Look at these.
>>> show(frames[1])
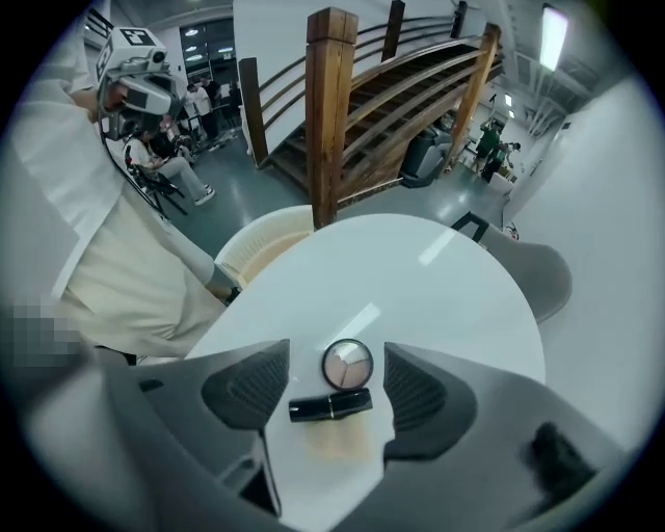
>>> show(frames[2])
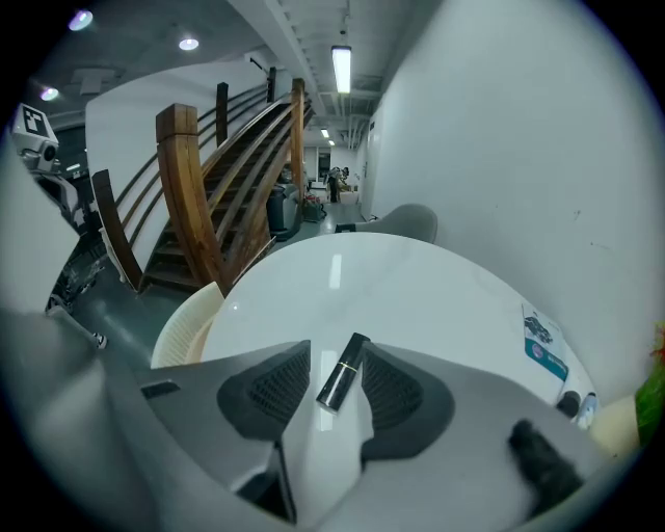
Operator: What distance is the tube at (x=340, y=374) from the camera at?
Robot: 4.9 inches
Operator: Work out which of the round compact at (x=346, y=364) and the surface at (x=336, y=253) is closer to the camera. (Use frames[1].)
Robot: The round compact at (x=346, y=364)
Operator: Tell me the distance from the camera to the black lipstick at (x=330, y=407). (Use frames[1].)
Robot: 4.4 inches
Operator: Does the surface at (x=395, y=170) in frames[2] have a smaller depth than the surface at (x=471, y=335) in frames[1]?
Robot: No
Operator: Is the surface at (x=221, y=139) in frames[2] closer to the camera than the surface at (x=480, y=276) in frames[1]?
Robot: No
